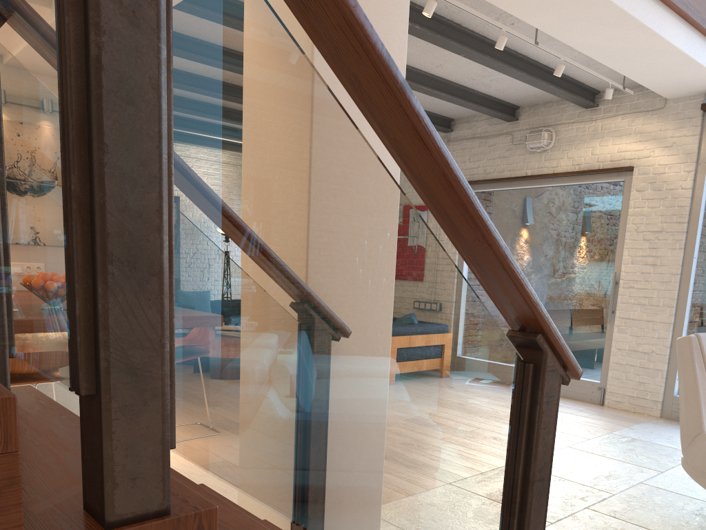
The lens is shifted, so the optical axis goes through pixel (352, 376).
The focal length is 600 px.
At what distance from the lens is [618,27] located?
3878mm

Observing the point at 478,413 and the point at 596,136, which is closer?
the point at 478,413

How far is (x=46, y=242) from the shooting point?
0.70 meters

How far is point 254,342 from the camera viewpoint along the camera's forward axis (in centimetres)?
92

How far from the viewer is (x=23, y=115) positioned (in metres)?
0.67

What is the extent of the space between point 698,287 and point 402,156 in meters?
5.26

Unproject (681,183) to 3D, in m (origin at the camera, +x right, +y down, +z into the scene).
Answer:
(2.92, -1.72, 5.34)

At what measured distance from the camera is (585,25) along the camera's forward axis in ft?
12.7

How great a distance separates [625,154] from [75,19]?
19.8 ft

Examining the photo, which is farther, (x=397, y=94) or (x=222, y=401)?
(x=397, y=94)

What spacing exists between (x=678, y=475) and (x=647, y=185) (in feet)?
9.60

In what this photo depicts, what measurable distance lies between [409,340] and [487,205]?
632 cm

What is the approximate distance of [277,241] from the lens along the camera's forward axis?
0.91 meters

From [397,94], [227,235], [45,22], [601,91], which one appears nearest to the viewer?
[45,22]

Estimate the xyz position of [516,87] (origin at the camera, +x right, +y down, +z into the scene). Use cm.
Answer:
(158, -280, 580)

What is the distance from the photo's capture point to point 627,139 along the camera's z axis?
5.65 m

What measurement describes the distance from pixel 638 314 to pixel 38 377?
5090mm

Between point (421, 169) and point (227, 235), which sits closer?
point (227, 235)

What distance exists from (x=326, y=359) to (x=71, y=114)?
1.67 feet

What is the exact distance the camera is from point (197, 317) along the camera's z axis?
845 mm

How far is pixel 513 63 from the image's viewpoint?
16.2 feet

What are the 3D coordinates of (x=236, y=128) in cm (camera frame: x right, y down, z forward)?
(-16, -35, 84)

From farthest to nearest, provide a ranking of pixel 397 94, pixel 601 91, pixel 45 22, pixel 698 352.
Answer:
pixel 601 91 → pixel 698 352 → pixel 397 94 → pixel 45 22
